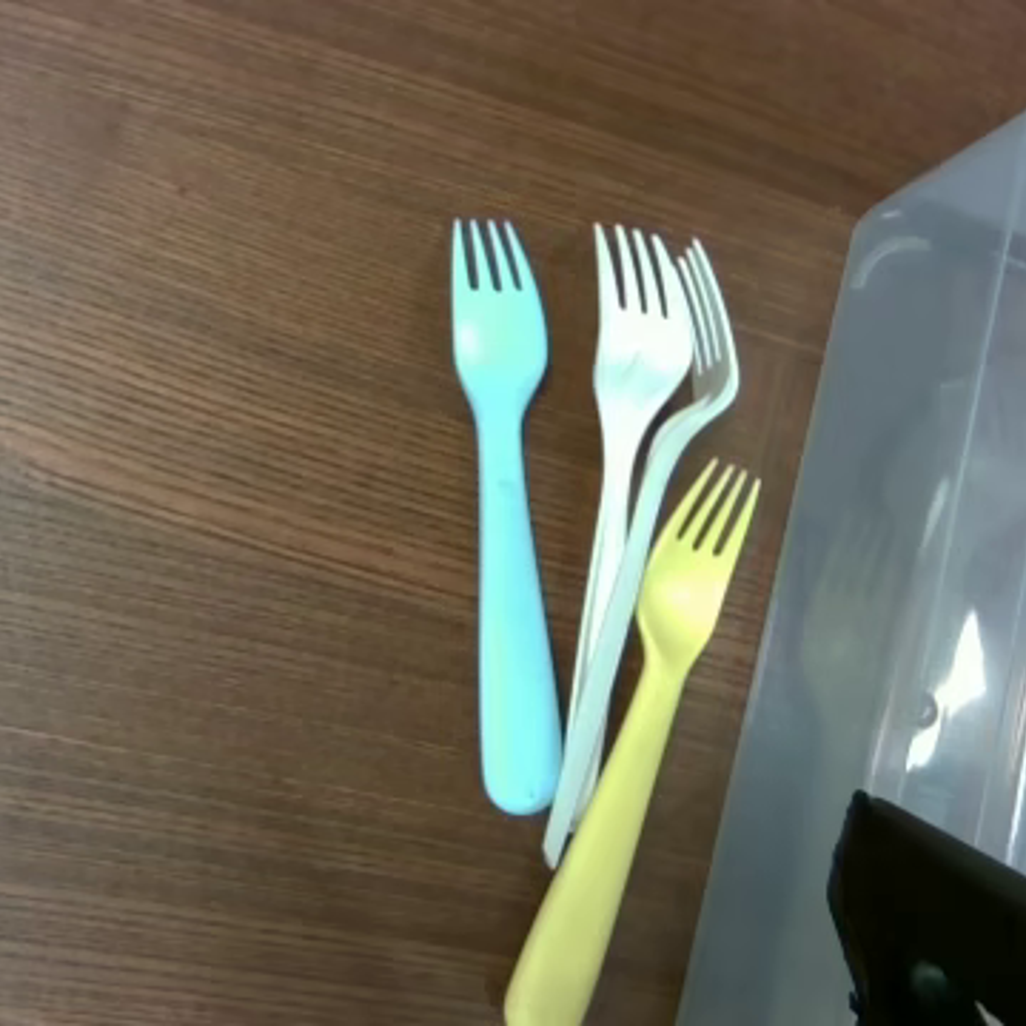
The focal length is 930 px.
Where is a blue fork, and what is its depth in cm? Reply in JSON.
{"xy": [497, 314], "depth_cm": 24.3}
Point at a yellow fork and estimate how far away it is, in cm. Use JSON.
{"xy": [699, 540], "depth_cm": 25.7}
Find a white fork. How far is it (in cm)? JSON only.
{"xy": [713, 340], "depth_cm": 25.1}
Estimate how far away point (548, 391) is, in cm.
25.6
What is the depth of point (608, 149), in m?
0.267
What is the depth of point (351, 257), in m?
0.247
